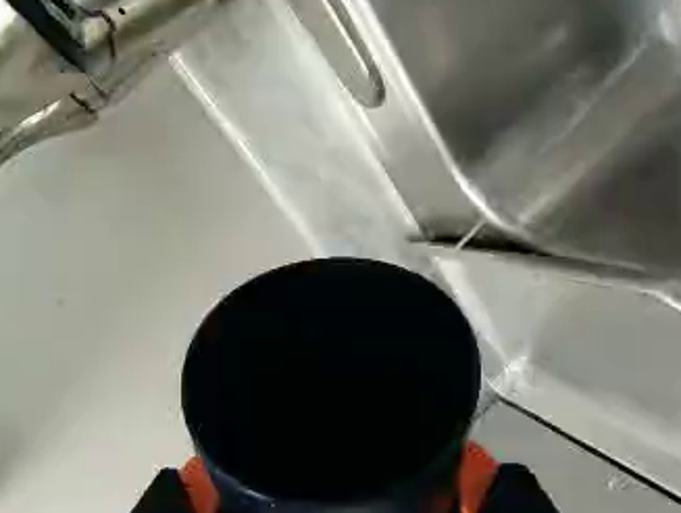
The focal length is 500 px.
Query: Can you tell if the spot at (x=632, y=361) is more than 5.7 in away from the camera? Answer yes or no.
Result: Yes.
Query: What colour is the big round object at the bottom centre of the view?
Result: The round object is black or very dark.
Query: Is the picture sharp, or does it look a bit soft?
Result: The picture looks rather soft, with fine details somewhat smeared.
Query: Where along the depth axis is the surface at (x=519, y=201), counting from the camera?
Result: Maybe 15.2 in.
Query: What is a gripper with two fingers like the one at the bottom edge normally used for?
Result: It is normally used to grasp and hold objects so they can be picked up and moved.
